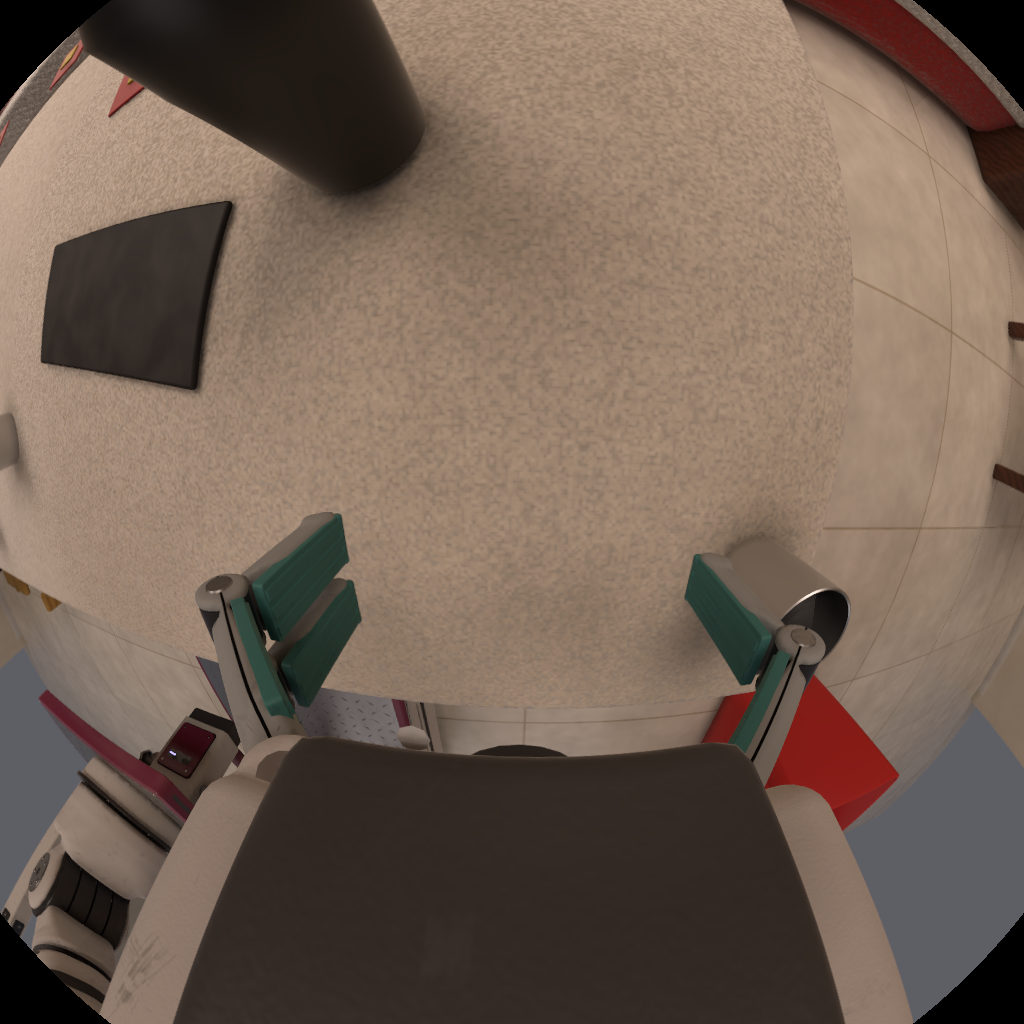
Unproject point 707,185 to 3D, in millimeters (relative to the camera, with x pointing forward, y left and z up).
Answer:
(156, -117, 196)

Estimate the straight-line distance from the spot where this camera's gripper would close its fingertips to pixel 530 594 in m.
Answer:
0.132

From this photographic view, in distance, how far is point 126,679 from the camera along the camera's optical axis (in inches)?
45.53

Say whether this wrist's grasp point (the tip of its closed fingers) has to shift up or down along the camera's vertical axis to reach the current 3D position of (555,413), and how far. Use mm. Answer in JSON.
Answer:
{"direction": "up", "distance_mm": 77}

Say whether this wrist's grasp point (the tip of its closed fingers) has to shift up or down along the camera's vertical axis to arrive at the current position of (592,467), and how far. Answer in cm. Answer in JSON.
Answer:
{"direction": "up", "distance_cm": 4.8}

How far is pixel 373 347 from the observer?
0.203m

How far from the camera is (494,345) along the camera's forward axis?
0.662ft

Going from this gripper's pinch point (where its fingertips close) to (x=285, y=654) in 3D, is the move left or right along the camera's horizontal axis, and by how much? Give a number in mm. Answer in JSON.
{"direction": "left", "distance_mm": 69}

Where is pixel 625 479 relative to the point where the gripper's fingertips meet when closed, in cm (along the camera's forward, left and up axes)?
(9.6, -6.5, 4.1)

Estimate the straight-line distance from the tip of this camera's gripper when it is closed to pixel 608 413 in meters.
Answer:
0.125

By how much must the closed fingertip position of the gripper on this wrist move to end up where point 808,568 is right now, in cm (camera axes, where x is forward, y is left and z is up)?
(5.4, -17.3, -1.2)

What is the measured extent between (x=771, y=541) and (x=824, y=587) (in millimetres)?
68

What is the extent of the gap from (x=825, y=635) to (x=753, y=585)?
0.069 metres

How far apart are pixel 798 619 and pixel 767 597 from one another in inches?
2.64

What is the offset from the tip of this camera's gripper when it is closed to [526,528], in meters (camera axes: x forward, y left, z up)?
(0.110, -0.006, 0.012)

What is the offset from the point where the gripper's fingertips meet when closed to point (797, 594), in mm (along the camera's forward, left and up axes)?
(37, -150, -22)

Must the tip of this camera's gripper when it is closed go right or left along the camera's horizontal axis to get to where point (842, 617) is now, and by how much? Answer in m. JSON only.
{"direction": "right", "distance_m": 0.200}

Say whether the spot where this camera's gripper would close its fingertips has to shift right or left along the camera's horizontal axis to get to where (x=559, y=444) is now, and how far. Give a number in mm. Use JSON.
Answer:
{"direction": "right", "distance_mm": 24}

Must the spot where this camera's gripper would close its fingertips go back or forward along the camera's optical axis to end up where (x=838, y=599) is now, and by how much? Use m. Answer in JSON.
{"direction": "forward", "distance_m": 0.044}

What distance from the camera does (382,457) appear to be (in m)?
0.227
